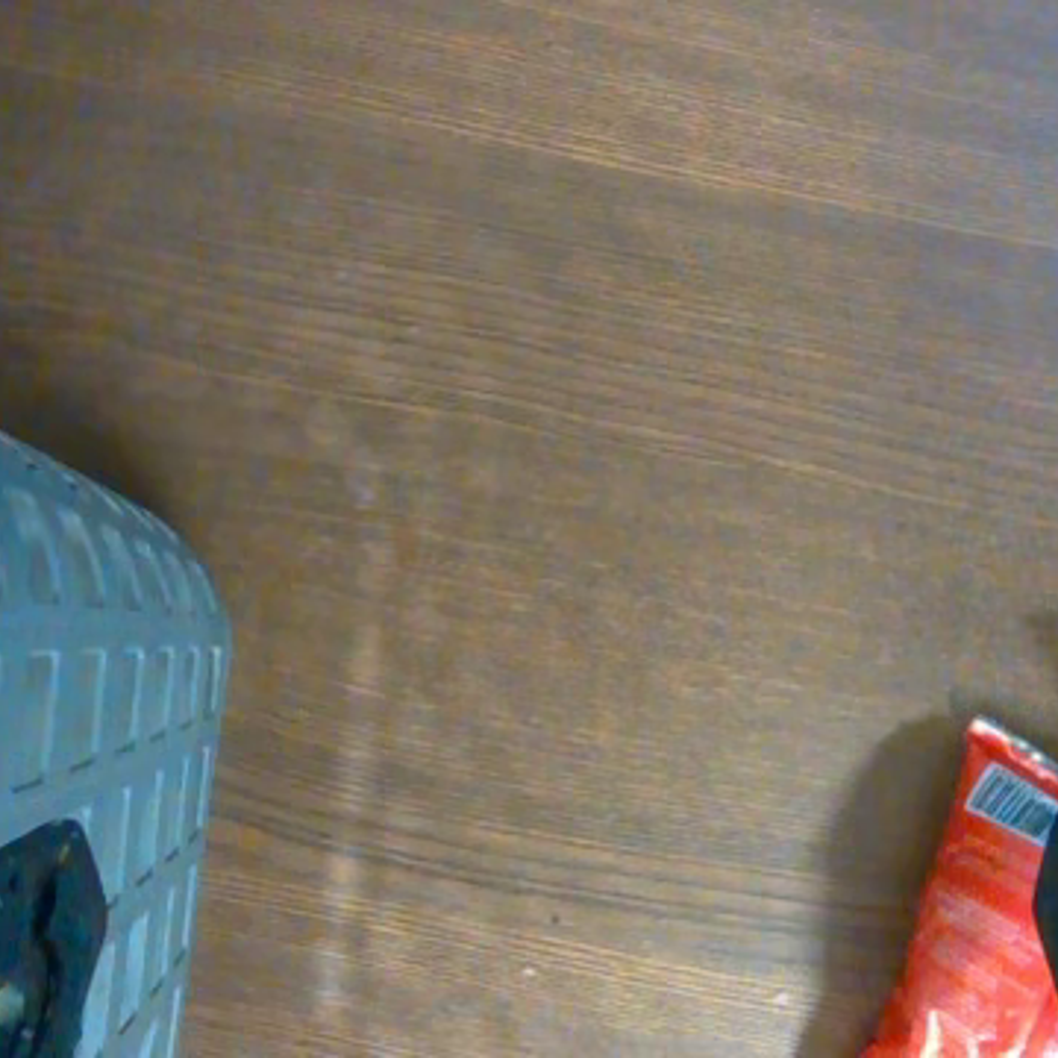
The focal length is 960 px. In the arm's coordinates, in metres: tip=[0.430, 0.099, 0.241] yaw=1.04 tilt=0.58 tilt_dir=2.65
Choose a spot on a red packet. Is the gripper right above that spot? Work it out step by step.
Red packet: pixel (974, 1003)
Where the gripper would land: (590, 710)
Error right in the image ~ 0.124 m
Error up in the image ~ -0.091 m
Image right, in the arm's axes = (cos(yaw), sin(yaw)) = (cos(1.04), sin(1.04)) = (0.506, 0.862)
Image up, in the arm's axes = (-sin(yaw), cos(yaw)) = (-0.862, 0.506)
Move = error right * image right + error up * image up = 0.124 * (0.506, 0.862) + (-0.091) * (-0.862, 0.506) = (0.141, 0.061) m
Goal = tip + move = (0.430, 0.099) + (0.141, 0.061) = (0.571, 0.160) m
Distance to move = sqrt(0.141**2 + 0.061**2) = 0.154 m
Lined up (within 0.02 m)? 0.154 >= 0.02, so no
